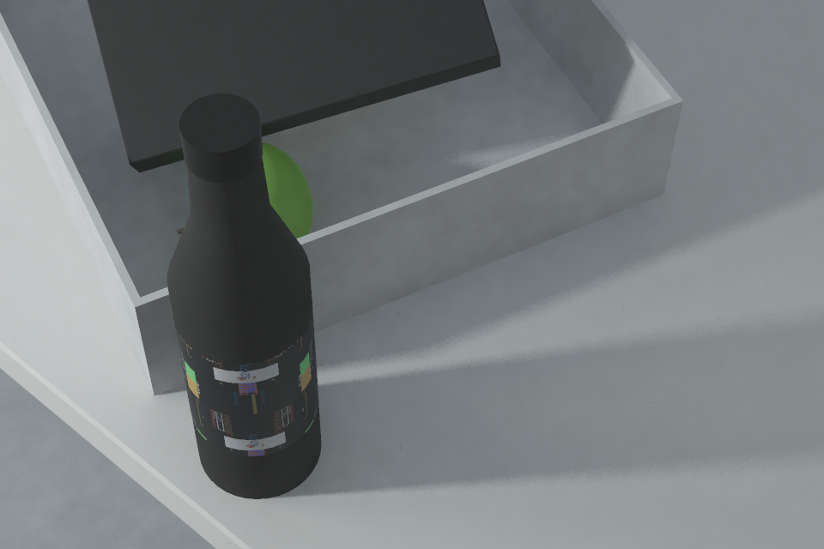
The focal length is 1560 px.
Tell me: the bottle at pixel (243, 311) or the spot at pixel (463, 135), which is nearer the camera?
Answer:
The bottle at pixel (243, 311) is nearer.
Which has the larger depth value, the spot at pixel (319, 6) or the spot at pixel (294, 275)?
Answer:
It's the spot at pixel (319, 6).
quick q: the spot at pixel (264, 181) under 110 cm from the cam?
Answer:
Yes
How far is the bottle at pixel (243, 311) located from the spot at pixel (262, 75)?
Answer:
Approximately 20.4 cm.
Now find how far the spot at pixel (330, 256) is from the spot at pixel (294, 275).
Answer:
About 12.3 cm.
